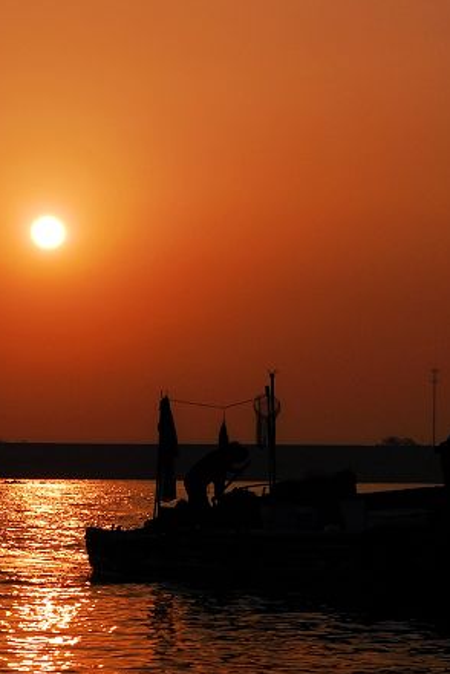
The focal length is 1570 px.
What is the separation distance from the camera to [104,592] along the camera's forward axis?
202ft

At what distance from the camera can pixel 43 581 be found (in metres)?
67.9

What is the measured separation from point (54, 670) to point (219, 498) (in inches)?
896

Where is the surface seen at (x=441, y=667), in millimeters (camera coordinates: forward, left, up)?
(34593, -4831, -7345)

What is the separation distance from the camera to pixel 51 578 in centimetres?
7047

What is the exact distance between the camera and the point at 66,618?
4852 cm

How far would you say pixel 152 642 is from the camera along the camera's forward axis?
1600 inches

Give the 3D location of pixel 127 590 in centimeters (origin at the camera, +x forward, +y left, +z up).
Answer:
(6278, 392, -1022)

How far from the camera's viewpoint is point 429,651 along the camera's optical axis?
124ft

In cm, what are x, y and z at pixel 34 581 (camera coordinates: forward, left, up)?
(6779, 831, -1064)

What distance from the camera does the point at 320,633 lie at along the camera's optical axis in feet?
138

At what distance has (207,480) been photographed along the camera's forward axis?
56978 millimetres

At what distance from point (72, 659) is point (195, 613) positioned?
12.9 meters

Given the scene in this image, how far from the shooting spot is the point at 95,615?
5015cm

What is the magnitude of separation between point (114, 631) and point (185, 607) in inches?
289

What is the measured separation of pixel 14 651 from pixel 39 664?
295 cm
